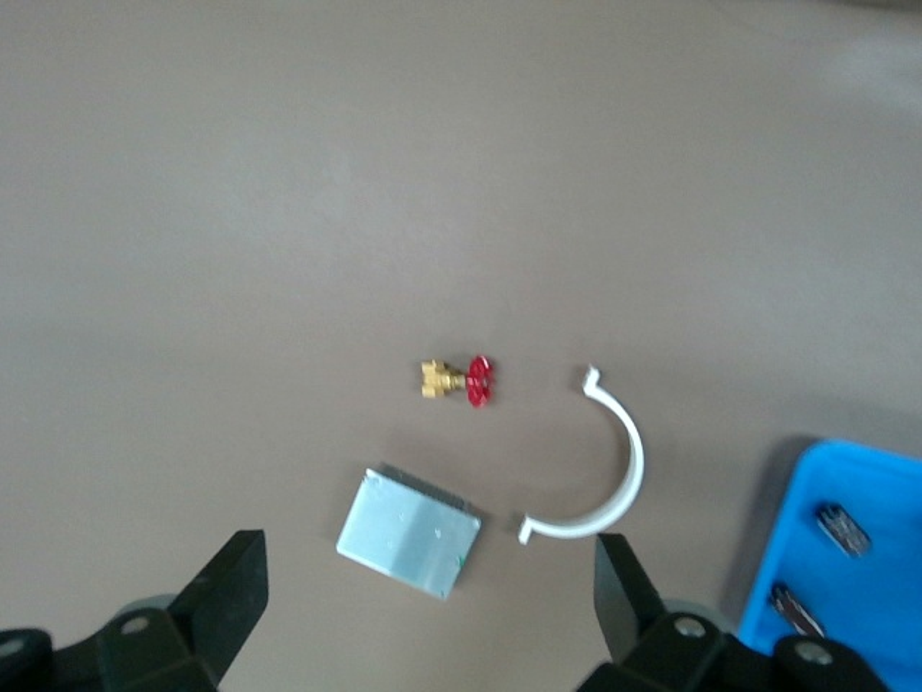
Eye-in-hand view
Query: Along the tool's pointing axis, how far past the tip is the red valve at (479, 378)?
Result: approximately 39.2 centimeters
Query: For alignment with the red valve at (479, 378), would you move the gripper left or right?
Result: right
